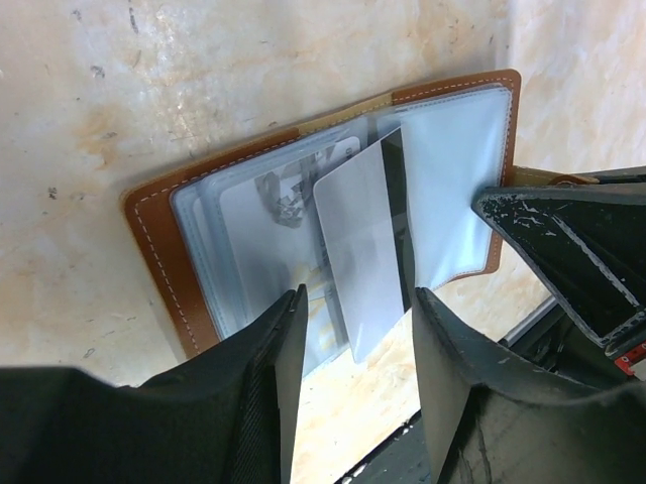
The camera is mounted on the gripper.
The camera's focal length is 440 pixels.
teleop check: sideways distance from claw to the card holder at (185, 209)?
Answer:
Left: 4.7 cm.
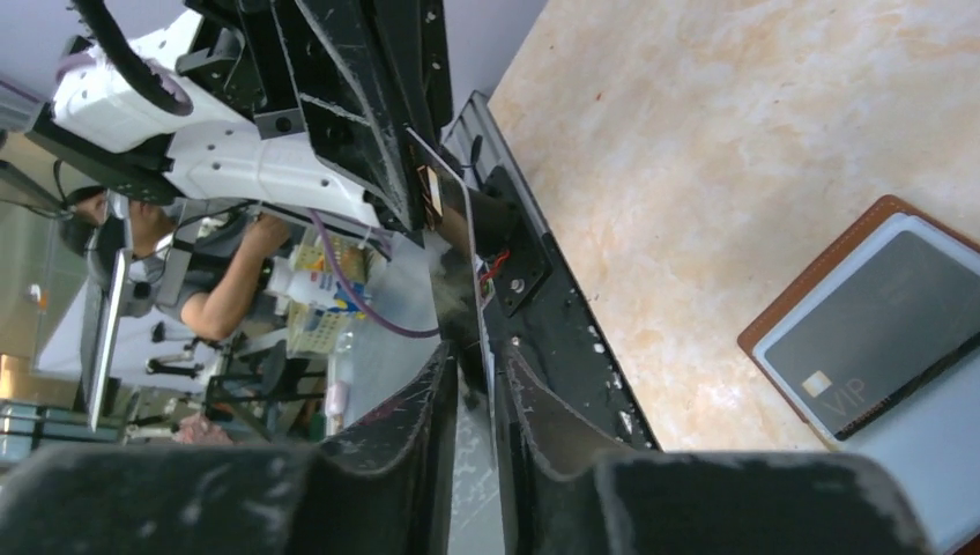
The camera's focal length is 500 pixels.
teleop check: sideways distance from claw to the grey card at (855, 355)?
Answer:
Right: 17.0 cm.
